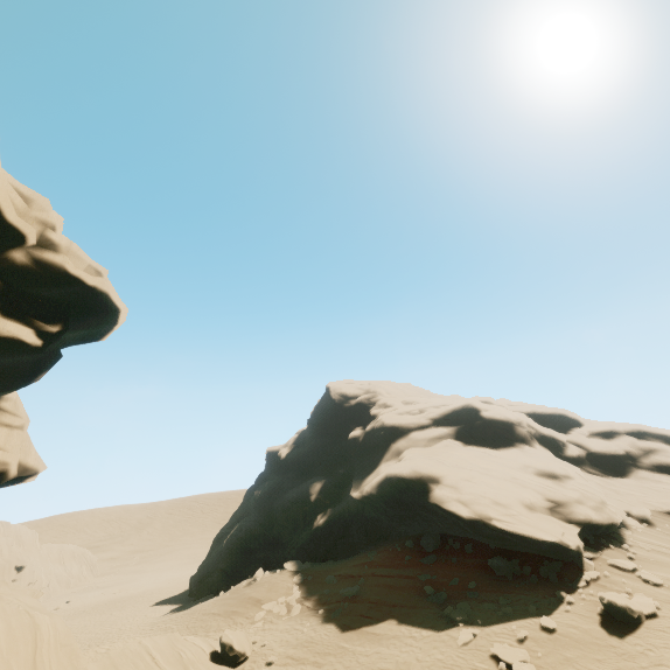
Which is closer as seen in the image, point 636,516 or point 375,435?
point 636,516

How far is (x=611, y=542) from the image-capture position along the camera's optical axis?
838 inches

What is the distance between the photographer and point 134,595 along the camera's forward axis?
4707 cm

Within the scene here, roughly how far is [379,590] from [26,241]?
2394 cm

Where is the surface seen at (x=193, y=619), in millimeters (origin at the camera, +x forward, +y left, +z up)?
(26857, 10054, -20230)

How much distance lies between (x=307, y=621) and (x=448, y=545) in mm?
9542

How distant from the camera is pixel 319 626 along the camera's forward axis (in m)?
20.9

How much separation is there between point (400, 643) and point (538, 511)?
10678 millimetres

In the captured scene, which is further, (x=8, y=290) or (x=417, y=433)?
(x=417, y=433)

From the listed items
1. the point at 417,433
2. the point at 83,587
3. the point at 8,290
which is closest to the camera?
the point at 8,290

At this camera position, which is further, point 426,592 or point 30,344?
point 426,592

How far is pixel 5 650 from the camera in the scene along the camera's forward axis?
40.3 feet

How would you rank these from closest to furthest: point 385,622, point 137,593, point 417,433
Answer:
1. point 385,622
2. point 417,433
3. point 137,593

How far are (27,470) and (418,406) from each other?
112ft

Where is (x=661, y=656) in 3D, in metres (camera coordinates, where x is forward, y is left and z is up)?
(13.71, -11.79, -11.63)

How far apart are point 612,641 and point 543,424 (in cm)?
2289

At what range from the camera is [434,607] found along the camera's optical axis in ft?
64.0

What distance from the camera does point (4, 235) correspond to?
23.8 ft

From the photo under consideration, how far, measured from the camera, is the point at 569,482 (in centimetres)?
2436

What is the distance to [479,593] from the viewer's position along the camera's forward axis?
19.6 m

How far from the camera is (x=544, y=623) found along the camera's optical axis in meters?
16.1

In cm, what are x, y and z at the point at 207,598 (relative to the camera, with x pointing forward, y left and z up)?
(3235, 1092, -2259)

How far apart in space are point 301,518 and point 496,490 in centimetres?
1892
